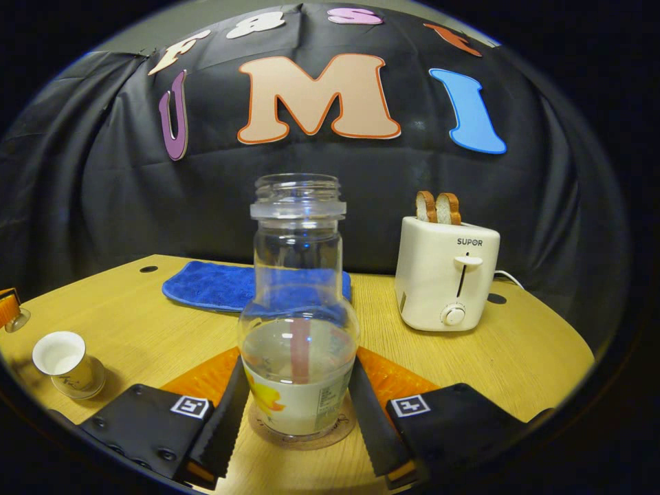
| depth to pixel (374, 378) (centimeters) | 9.6 |
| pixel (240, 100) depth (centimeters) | 39.9 |
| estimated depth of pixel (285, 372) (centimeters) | 8.1 |
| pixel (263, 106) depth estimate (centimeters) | 39.9 |
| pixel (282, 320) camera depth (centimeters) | 8.9 |
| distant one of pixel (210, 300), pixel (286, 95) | pixel (286, 95) |
